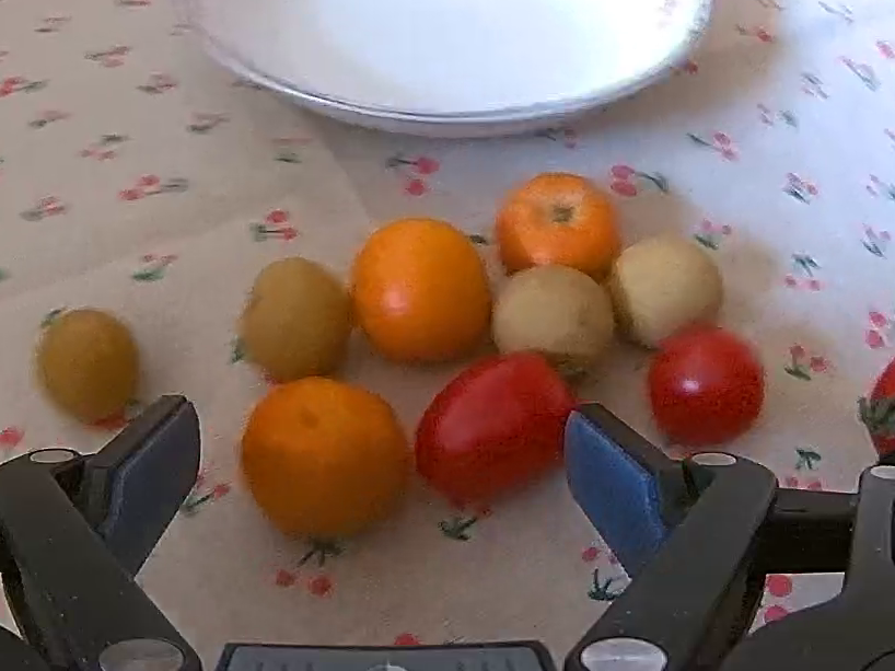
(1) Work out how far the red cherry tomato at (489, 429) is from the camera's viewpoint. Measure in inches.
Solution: roughly 6.5in
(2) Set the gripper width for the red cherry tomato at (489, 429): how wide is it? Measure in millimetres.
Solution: roughly 36mm
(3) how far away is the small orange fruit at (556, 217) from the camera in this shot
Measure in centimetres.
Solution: roughly 20.5cm
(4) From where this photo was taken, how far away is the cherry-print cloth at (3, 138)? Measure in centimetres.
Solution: roughly 26.0cm
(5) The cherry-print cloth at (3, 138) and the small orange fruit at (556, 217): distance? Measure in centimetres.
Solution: roughly 18.5cm
